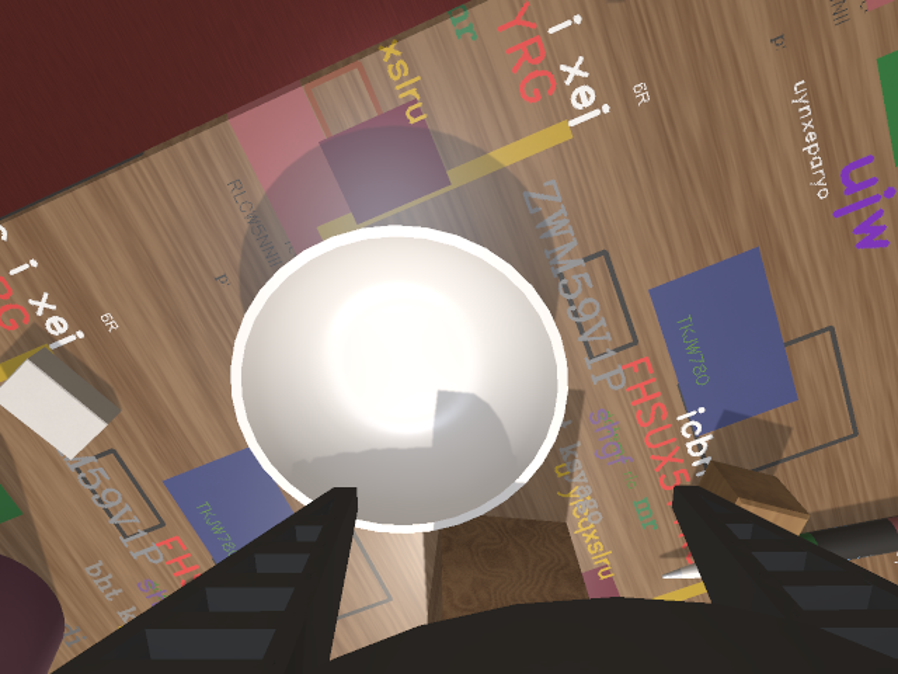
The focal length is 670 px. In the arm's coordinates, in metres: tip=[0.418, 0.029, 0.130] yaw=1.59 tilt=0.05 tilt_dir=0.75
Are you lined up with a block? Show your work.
Block: pixel (503, 566)
Going straight down, the gripper lands at: (481, 326)
Gap right in the image ≈ 0.006 m
Gap up in the image ≈ -0.075 m
Image right, in the arm's axes = (cos(yaw), sin(yaw)) = (cos(1.59), sin(1.59)) = (-0.019, 1.000)
Image up, in the arm's axes = (-sin(yaw), cos(yaw)) = (-1.000, -0.019)
Move = gap right × image right + gap up × image up = 0.006 × (-0.019, 1.000) + (-0.075) × (-1.000, -0.019) = (0.075, 0.007) m
Goal = tip + move = (0.418, 0.029) + (0.075, 0.007) = (0.493, 0.036) m
Length of the move = √(0.075² + 0.007²) = 0.075 m
Lined up (within 0.02 m)? 0.075 ≥ 0.02, so no
